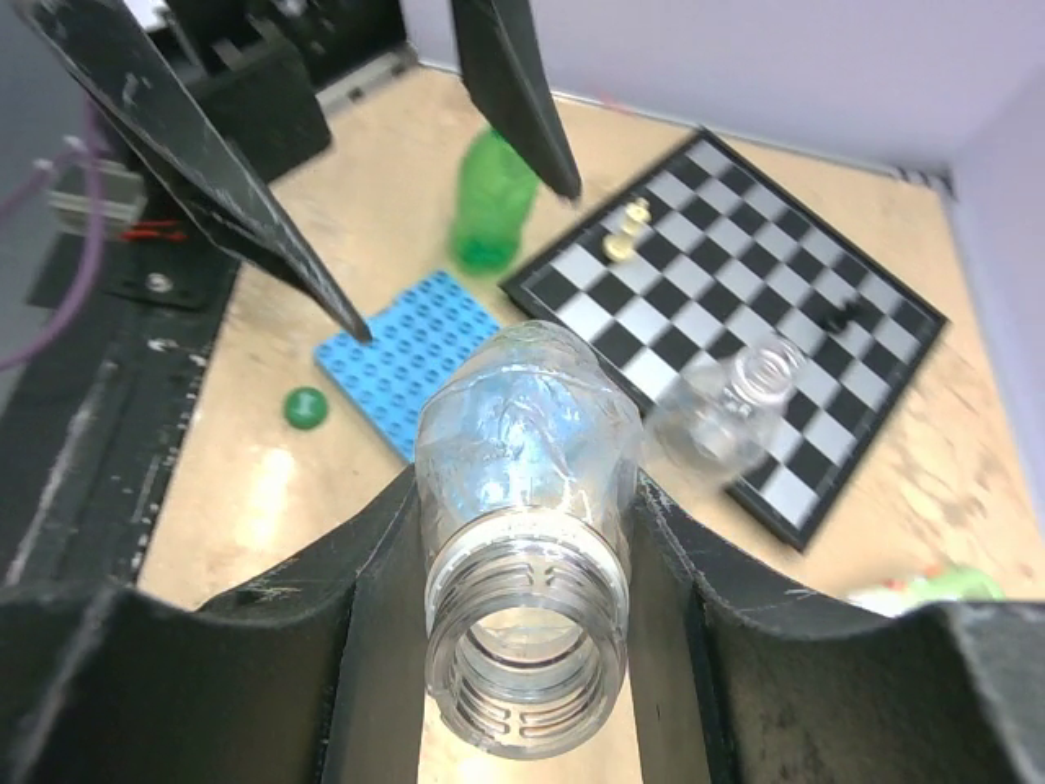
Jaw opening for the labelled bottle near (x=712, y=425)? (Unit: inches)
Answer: 2.3 in
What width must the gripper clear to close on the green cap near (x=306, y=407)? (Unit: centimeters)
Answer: 2.9 cm
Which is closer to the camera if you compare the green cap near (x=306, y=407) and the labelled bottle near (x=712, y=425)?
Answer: The labelled bottle
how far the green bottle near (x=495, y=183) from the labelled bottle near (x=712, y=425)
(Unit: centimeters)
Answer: 23.8 cm
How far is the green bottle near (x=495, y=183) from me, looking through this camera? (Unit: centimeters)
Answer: 45.6 cm
